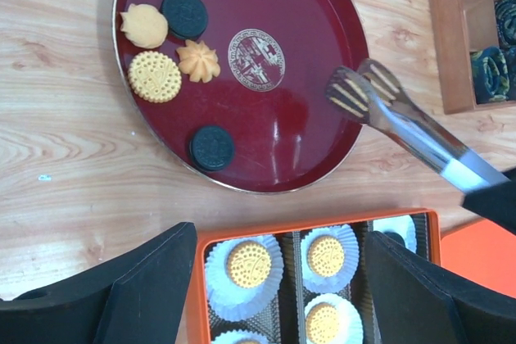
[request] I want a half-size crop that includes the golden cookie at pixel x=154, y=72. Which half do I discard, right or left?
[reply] right
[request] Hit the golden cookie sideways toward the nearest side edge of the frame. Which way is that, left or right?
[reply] left
